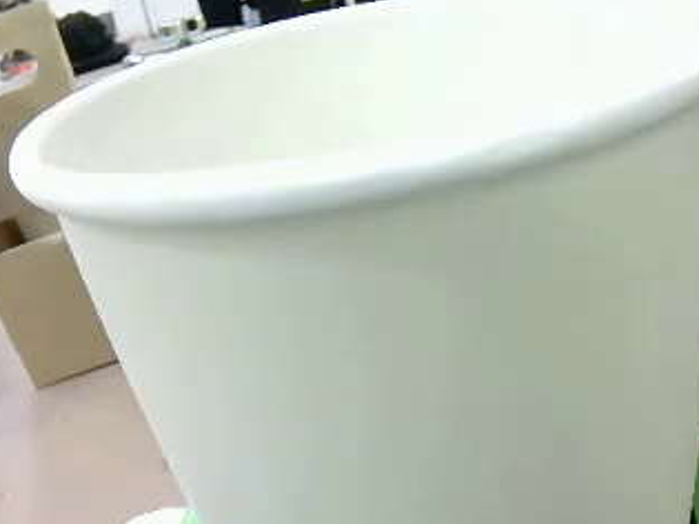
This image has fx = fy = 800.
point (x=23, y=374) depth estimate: 50.9cm
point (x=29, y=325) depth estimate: 47.3cm
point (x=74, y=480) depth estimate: 38.3cm
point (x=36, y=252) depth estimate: 45.4cm
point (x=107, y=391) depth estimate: 46.3cm
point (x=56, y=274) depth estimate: 46.3cm
